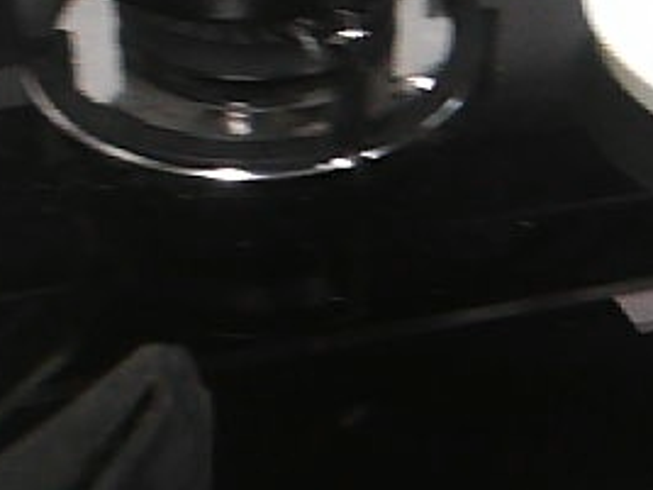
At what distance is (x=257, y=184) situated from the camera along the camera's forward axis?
0.420 meters

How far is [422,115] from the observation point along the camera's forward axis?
435 millimetres

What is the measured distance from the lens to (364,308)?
378 mm

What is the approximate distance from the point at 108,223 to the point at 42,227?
21mm

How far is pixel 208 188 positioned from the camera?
0.419 metres

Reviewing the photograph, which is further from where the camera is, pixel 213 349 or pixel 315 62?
pixel 315 62

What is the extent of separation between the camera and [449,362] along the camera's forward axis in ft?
1.186

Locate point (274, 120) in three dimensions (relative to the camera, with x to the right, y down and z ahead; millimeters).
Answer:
(-19, -44, 430)

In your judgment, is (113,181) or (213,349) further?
(113,181)

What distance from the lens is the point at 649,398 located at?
1.146 feet

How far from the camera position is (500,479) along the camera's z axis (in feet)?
1.089

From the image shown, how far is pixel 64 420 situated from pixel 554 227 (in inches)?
12.53

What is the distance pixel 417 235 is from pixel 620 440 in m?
0.101

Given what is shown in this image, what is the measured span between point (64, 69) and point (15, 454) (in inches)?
14.47

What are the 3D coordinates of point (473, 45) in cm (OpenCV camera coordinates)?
(5.8, -7.9, 46.6)

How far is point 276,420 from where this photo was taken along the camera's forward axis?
0.348m

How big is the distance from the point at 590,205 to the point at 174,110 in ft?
0.498

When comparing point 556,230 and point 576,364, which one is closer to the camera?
point 576,364

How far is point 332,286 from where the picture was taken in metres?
0.386

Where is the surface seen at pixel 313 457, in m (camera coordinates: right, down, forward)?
(-0.003, 0.058, 0.339)

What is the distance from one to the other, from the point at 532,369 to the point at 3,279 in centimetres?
16.7
